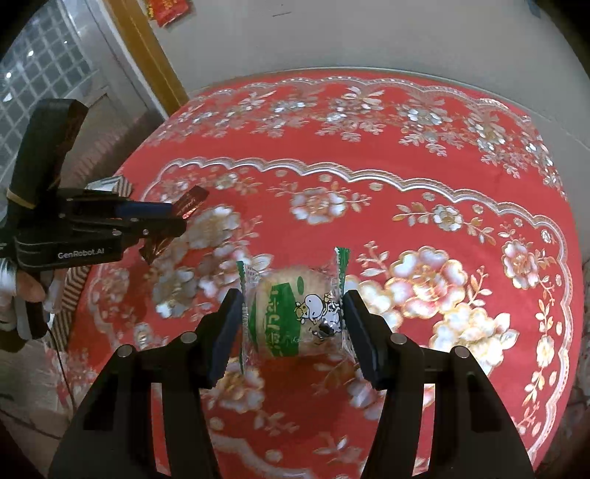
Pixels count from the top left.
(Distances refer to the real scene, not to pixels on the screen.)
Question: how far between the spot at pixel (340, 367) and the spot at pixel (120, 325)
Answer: 23.4 centimeters.

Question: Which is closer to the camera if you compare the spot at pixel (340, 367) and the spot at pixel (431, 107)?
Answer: The spot at pixel (340, 367).

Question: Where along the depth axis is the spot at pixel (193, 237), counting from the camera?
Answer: 22.3 centimeters.

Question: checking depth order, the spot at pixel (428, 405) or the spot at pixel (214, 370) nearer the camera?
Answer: The spot at pixel (214, 370).

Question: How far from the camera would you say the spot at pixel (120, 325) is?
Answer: 18.9 centimeters.

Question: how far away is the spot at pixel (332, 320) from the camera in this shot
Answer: 10.1 centimeters.

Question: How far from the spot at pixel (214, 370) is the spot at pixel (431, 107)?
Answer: 38.1 centimeters.

